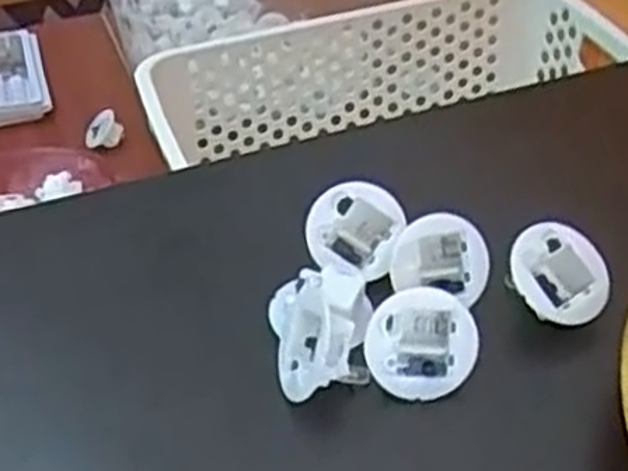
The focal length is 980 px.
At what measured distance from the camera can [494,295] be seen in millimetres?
321

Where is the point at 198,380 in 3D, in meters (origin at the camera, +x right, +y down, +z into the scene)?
(-0.055, 0.069, 0.459)

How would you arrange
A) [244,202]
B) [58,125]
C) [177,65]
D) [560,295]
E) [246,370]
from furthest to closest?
[58,125] > [177,65] > [246,370] > [244,202] > [560,295]

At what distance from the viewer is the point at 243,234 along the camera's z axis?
415 millimetres

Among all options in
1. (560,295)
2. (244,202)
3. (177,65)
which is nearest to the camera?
(560,295)

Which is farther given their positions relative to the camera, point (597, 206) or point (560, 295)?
point (597, 206)

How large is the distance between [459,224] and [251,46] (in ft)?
1.25

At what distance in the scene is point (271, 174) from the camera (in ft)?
1.29

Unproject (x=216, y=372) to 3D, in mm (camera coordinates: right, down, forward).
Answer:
(-46, 64, 458)

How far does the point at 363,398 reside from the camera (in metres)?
0.29

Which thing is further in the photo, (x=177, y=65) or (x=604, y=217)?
(x=177, y=65)

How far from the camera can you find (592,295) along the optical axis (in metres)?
0.30

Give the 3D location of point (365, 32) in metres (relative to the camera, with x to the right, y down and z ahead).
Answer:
(0.036, -0.142, 0.685)

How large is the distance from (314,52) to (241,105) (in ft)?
0.22

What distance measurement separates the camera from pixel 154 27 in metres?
0.88

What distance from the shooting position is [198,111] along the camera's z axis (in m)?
0.70

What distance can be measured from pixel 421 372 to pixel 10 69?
25.67 inches

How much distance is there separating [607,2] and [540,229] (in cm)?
39.8

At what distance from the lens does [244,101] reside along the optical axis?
70.4 cm

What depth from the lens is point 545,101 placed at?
1.365 feet

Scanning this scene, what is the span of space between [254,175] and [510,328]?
4.88 inches

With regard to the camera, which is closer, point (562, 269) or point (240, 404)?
point (562, 269)
